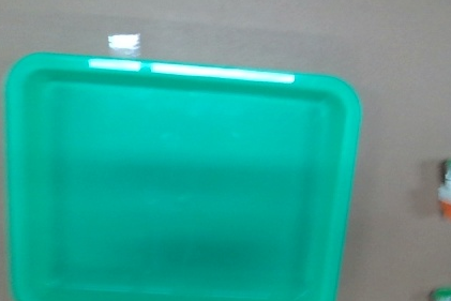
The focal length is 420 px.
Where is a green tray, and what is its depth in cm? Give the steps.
Position in the image: (180, 192)
Edges: (8, 183), (347, 207)
Size in pixels = sqrt((347 - 8)**2 + (207 - 183)**2) = 340 px
Actual size ~ 32.5 cm
Depth = focal length * actual size / size in pixels = 420 * 32.5 / 340 = 40.1 cm
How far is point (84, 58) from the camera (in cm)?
36.7
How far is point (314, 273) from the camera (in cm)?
44.4
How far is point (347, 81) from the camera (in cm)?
41.4
